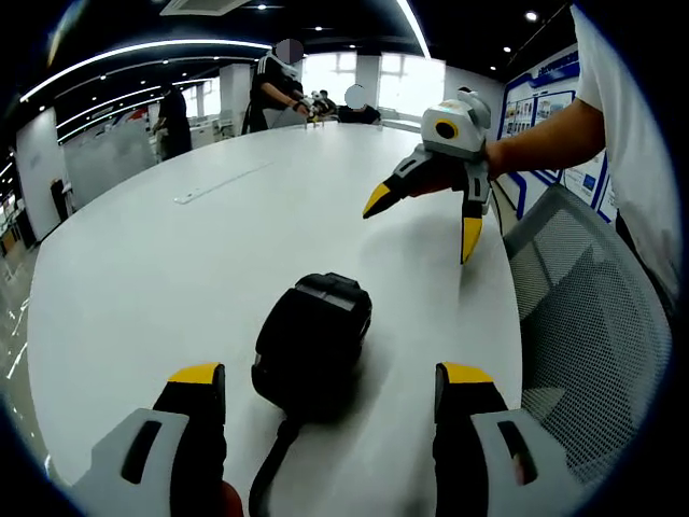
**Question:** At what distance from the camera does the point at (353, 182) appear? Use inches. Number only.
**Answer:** 18.2

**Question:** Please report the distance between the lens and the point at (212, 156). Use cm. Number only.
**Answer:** 66.4

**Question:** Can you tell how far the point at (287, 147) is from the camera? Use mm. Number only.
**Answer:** 744

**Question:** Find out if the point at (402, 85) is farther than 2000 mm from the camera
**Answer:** Yes.

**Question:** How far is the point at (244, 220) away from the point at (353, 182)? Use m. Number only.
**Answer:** 0.248

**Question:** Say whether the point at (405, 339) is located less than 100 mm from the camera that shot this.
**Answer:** No.

